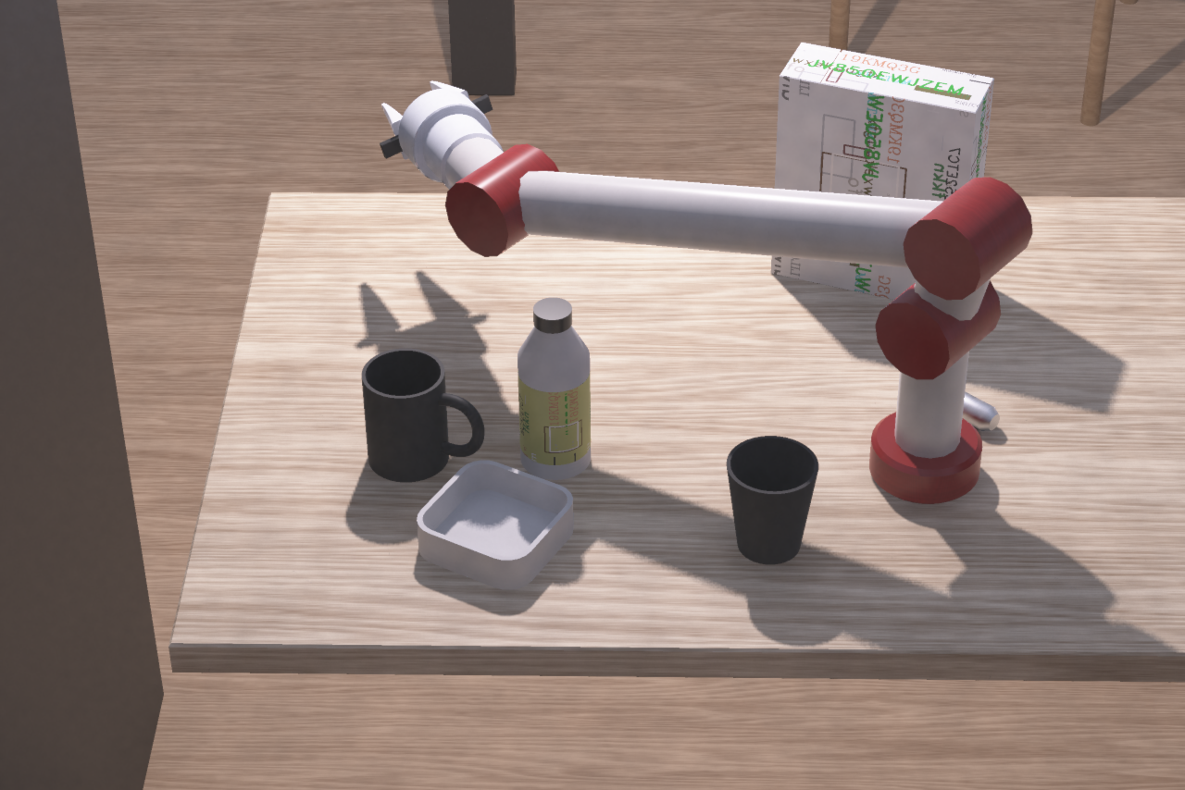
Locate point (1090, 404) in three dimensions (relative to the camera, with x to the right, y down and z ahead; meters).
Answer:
(0.410, 0.008, 2.080)

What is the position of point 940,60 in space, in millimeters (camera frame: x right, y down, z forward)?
(527, -507, 3830)

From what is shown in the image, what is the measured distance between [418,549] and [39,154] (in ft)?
1.74

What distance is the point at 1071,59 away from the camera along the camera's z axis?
12.562 ft

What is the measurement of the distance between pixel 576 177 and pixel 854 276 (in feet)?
1.09

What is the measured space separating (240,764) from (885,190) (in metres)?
1.00

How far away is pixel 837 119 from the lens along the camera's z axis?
6.931 feet

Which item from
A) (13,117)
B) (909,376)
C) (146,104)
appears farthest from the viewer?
(146,104)

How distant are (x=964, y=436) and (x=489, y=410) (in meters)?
0.39

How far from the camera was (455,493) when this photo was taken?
196.7 cm

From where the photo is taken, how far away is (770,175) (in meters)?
3.58

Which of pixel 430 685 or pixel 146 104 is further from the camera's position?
pixel 146 104

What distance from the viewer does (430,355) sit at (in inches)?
78.67

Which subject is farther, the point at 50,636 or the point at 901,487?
the point at 50,636

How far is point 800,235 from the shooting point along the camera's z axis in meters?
1.89

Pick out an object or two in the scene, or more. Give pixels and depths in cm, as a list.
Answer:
- plug (979, 413): 204.1 cm
- cup (770, 496): 187.1 cm

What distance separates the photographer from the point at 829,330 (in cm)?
216.4

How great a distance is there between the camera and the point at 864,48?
3.86m
